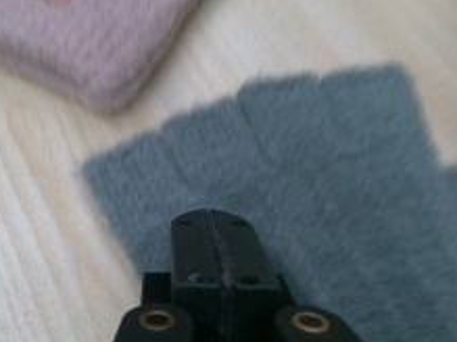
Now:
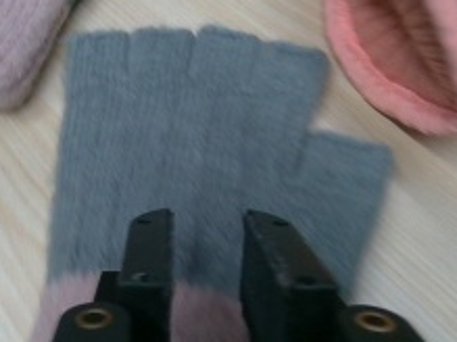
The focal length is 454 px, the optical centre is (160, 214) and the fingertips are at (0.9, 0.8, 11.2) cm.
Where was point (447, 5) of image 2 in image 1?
out of view
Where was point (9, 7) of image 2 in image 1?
out of view
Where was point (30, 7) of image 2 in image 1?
out of view
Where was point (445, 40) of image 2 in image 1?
out of view
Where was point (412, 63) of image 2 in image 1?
out of view
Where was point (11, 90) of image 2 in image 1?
[116, 94]
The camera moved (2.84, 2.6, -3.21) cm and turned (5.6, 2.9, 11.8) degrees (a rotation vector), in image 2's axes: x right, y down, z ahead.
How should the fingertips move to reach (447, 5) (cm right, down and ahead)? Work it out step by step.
In image 1: out of view, so can't triangulate
Estimated depth: about 11.6 cm
Right of the camera = (x - centre x) * depth / focal length = (447 - 160) * 11.6 / 454 = 7.3 cm
Down from the camera = (y - centre y) * depth / focal length = (5 - 214) * 11.6 / 454 = -5.3 cm
Offset = (right, down, depth) - fingertips = (7.3, -5.3, 11.6) - (0.9, 0.8, 11.2) = (6.4, -6.1, 0.4) cm
Would the fingertips close on that exact spot? no
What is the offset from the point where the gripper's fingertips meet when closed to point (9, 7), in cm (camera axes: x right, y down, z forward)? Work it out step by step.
In image 1: out of view, so can't triangulate
Estimated depth: about 17.0 cm
Right of the camera = (x - centre x) * depth / focal length = (9 - 160) * 17.0 / 454 = -5.7 cm
Down from the camera = (y - centre y) * depth / focal length = (7 - 214) * 17.0 / 454 = -7.8 cm
Offset = (right, down, depth) - fingertips = (-5.7, -7.8, 17.0) - (0.9, 0.8, 11.2) = (-6.6, -8.6, 5.8) cm
Would the fingertips close on that exact spot? no
